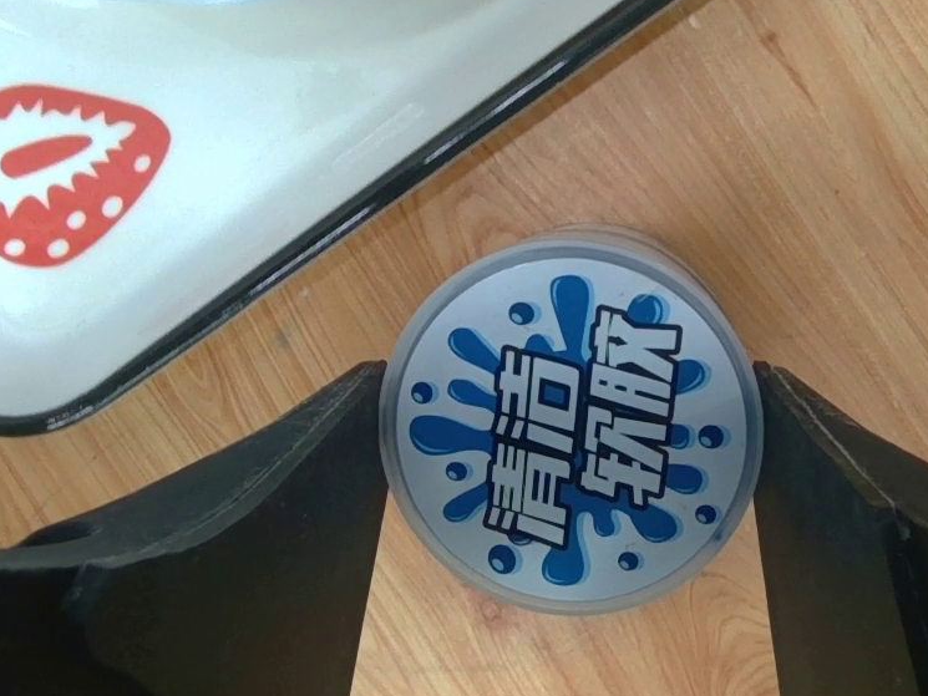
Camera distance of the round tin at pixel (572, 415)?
About 13.2 centimeters.

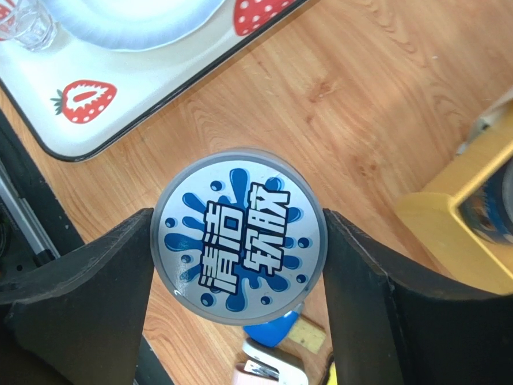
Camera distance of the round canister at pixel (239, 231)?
About 13.1 centimeters.

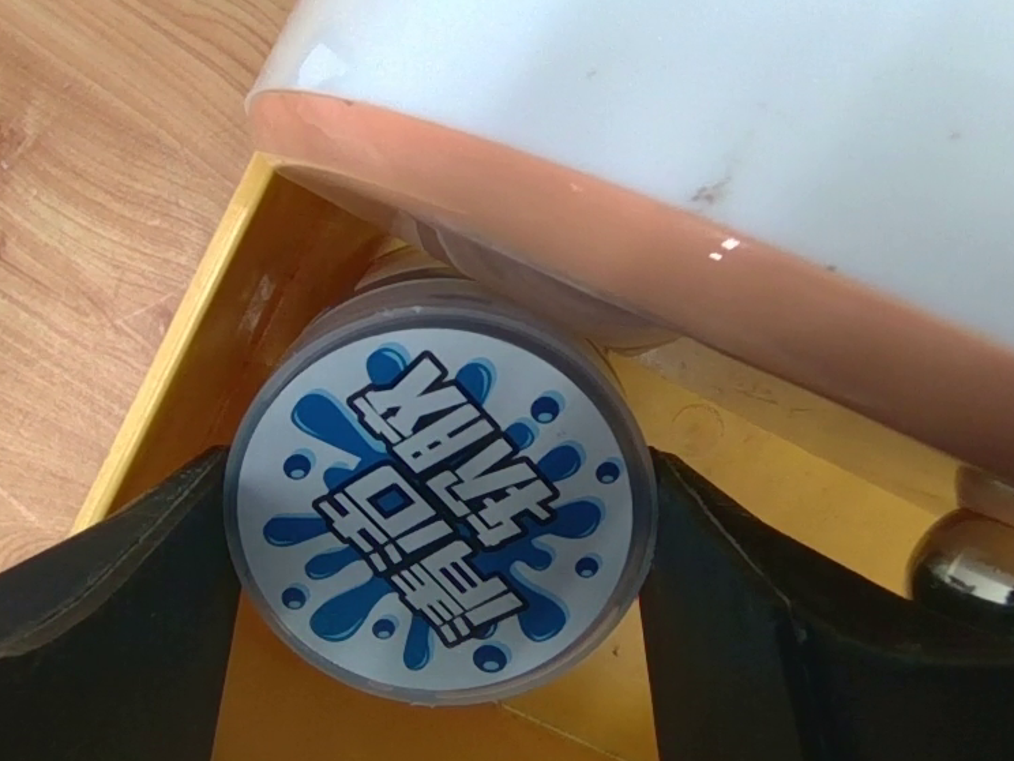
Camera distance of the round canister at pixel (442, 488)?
About 11.9 centimeters.

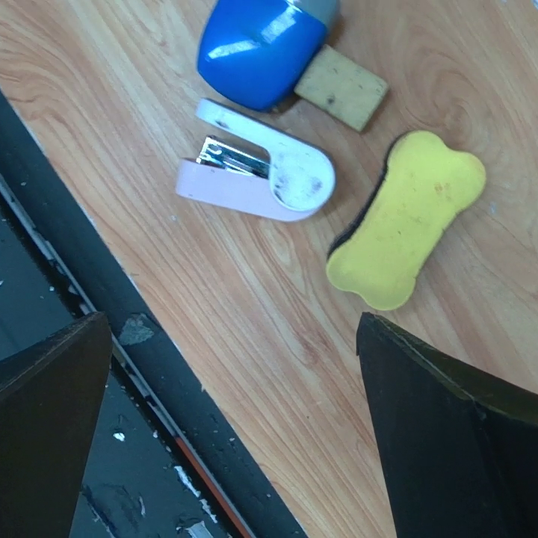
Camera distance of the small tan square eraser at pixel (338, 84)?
About 19.3 centimeters.

